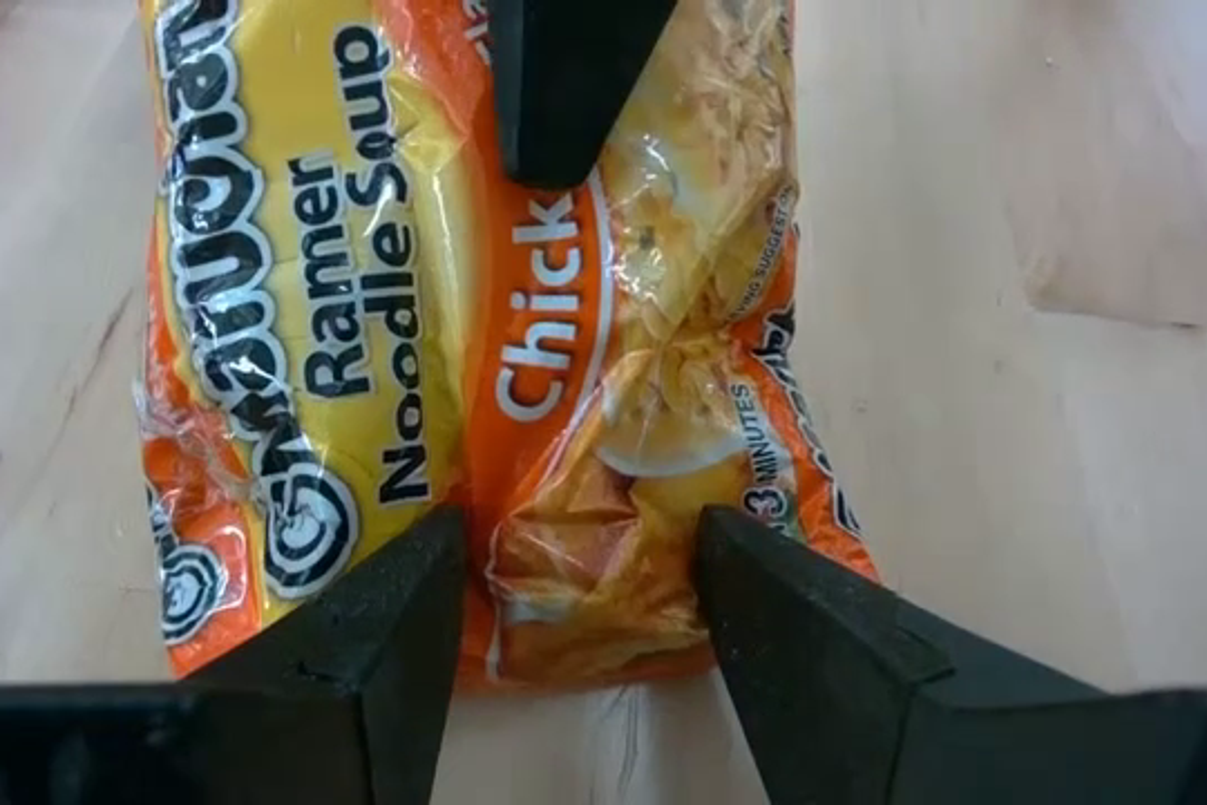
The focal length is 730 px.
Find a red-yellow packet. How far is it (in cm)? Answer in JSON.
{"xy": [454, 336], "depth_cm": 9.7}
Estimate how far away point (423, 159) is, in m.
0.097
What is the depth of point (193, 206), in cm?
10.1
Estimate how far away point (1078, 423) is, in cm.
14.2
